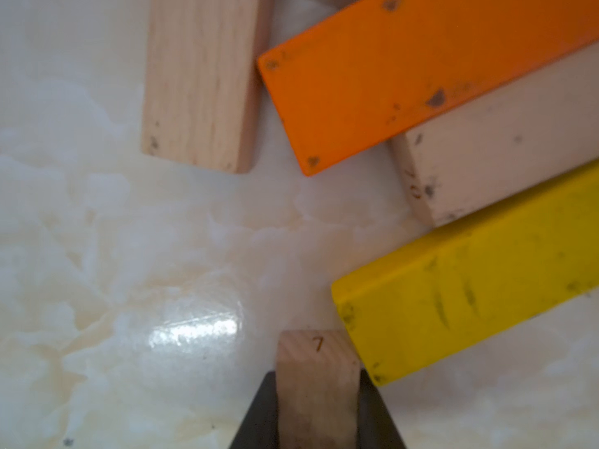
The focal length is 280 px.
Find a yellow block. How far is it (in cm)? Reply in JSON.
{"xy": [518, 260], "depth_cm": 7.3}
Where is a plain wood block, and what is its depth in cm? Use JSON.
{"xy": [318, 350], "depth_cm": 8.4}
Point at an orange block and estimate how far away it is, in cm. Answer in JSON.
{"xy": [432, 59], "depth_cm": 6.4}
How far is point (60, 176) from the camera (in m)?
0.084
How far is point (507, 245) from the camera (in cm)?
7.2
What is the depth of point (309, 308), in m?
0.093
